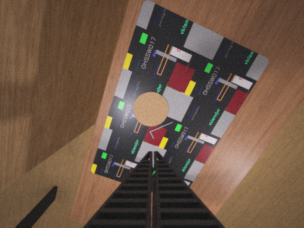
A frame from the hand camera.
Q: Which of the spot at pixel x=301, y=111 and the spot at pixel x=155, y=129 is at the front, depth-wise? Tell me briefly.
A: The spot at pixel x=155, y=129 is nearer.
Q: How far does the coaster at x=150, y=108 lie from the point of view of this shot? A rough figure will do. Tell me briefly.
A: Approximately 329 mm.
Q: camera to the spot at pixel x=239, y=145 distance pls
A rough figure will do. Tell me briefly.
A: Maybe 361 mm.
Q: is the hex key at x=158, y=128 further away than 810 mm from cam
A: No
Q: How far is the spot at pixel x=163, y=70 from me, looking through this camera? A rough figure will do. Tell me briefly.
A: I'd estimate 304 mm.
